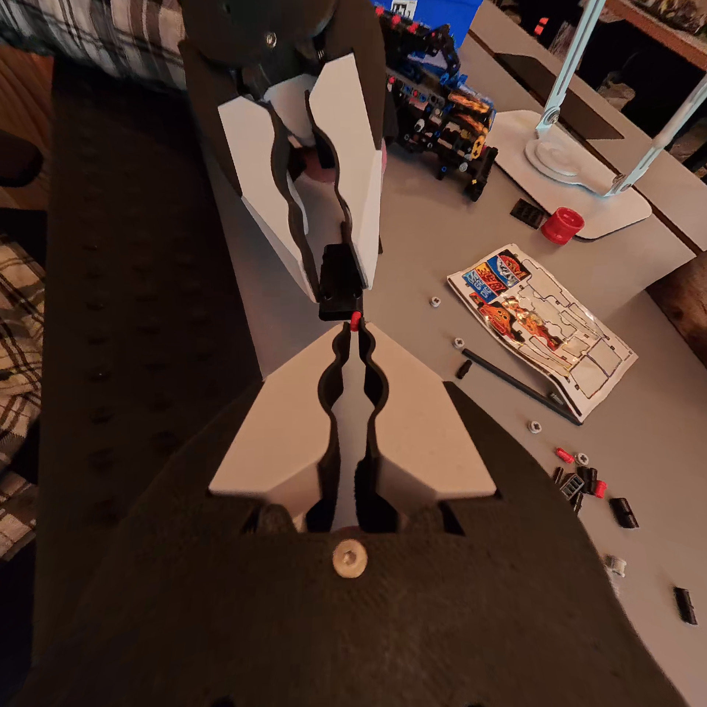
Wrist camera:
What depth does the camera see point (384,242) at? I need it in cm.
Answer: 25.7
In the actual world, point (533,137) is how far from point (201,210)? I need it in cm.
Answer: 43.0
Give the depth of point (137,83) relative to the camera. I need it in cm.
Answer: 24.8
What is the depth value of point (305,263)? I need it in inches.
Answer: 6.0
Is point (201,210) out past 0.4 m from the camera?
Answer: No.
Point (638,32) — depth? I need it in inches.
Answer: 49.6
